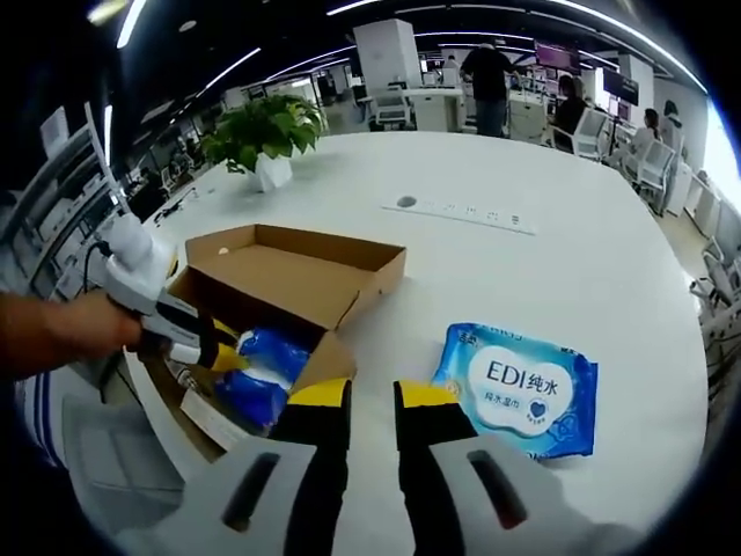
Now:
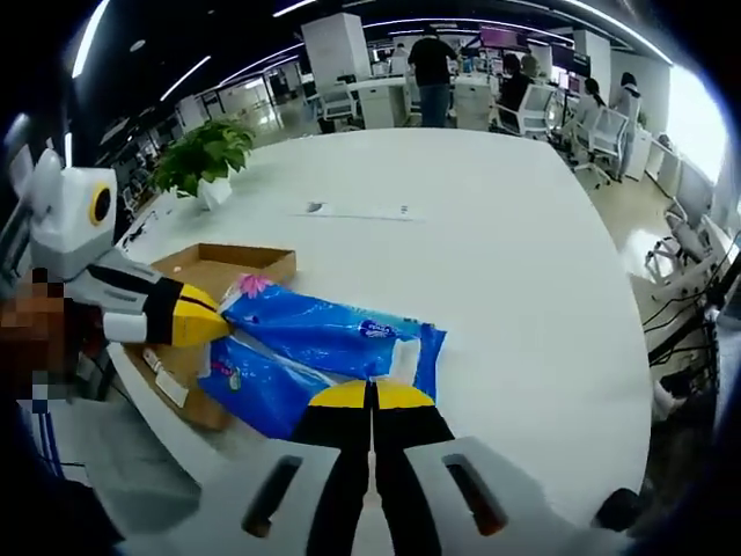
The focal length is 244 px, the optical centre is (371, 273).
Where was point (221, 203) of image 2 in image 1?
[279, 186]
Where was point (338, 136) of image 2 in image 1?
[409, 133]
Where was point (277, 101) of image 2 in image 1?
[323, 102]
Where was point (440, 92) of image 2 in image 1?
[496, 107]
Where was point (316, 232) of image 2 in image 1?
[417, 230]
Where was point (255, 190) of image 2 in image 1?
[318, 177]
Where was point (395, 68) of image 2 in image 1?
[446, 80]
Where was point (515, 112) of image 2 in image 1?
[571, 136]
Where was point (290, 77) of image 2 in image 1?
[337, 79]
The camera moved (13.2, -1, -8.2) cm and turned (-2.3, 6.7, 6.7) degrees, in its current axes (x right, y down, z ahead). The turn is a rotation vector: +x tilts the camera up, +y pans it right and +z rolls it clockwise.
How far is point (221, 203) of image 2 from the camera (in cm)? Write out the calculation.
Same point in image 1: (279, 186)
Lens distortion: too large to triangulate
Depth ≈ 71.8 cm
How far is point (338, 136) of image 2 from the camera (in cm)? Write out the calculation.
Same point in image 1: (409, 133)
Lens distortion: too large to triangulate
Depth ≈ 94.1 cm
